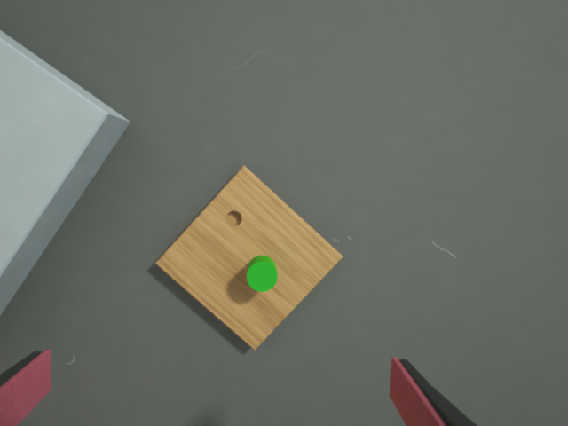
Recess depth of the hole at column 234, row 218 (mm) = 4
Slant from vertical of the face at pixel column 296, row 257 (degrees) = 90
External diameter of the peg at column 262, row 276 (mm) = 14
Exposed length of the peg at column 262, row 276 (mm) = 14
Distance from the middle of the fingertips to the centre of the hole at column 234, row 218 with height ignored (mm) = 36
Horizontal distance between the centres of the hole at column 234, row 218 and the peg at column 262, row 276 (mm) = 27
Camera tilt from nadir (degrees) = 7
